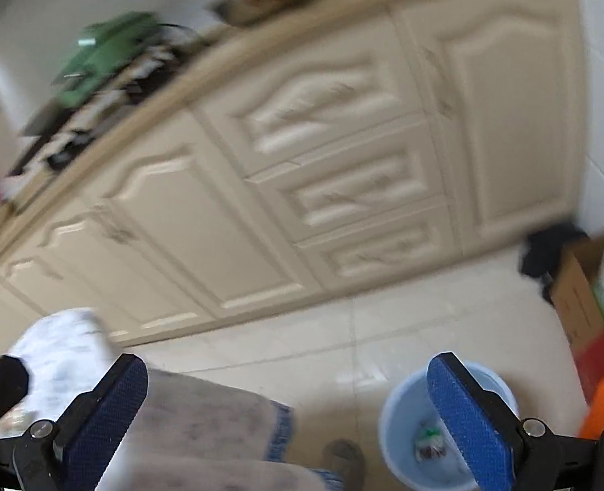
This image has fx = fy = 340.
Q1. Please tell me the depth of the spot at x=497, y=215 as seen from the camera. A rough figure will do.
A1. 32 in from the camera.

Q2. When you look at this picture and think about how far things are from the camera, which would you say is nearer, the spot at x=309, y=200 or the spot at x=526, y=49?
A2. The spot at x=526, y=49 is closer.

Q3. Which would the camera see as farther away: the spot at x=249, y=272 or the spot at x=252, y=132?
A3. That's the spot at x=249, y=272.

